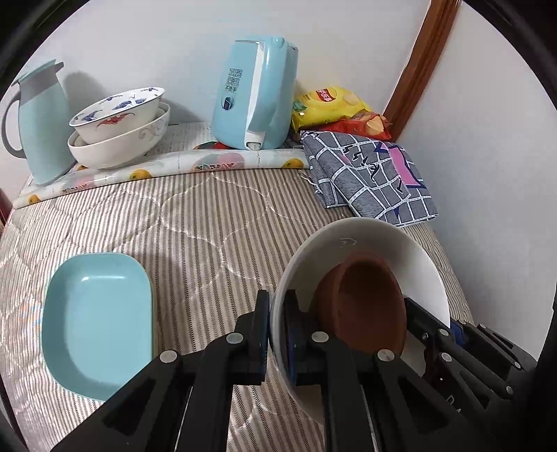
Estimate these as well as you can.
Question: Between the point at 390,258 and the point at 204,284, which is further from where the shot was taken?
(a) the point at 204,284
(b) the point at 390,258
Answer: a

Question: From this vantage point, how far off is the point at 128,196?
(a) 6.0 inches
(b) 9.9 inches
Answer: b

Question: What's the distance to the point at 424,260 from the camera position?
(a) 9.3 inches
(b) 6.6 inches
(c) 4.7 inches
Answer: c

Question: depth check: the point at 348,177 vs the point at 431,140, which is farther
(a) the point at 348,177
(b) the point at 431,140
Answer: b

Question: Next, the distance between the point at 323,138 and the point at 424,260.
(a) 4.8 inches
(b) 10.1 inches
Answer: b

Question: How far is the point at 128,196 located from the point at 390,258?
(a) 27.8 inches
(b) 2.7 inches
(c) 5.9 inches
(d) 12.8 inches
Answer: d

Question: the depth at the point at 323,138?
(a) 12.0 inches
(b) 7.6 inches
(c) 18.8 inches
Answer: a

